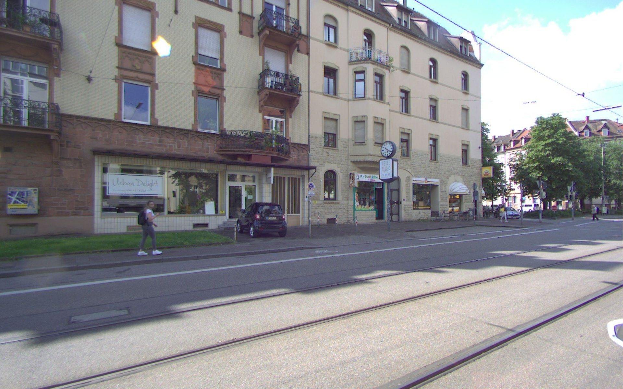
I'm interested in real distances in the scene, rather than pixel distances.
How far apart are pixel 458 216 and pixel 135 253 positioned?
28342 millimetres

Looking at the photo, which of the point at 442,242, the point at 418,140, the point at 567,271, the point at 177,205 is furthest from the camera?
the point at 418,140

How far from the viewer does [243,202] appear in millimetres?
19008

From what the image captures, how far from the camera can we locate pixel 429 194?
95.9ft

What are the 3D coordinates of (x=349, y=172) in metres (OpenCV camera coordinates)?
(2.48, -1.66, 22.42)

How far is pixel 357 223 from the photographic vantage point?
2111 centimetres

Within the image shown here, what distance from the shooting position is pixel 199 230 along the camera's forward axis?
13.7 metres

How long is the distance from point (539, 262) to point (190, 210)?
688 inches

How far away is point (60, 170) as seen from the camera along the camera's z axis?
1368cm

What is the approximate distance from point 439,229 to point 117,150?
18213 mm

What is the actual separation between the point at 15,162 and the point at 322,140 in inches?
615

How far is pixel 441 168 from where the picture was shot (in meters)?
29.1

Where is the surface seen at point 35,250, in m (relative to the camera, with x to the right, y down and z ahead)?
(-7.80, 1.45, 8.95)

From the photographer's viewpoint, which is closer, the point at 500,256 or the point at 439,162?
the point at 500,256

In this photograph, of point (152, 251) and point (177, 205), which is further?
point (177, 205)

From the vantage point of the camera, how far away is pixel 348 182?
22.6 meters

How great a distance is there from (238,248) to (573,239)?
45.3 ft

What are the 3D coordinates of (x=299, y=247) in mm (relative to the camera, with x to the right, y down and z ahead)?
(-518, 1823, 11980)

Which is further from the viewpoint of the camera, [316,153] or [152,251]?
[316,153]

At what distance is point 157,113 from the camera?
1585 centimetres

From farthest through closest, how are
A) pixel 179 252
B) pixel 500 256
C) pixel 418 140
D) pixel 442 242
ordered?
pixel 418 140 → pixel 442 242 → pixel 179 252 → pixel 500 256

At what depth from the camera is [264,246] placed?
1152cm

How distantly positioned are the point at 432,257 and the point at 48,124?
15.9 m
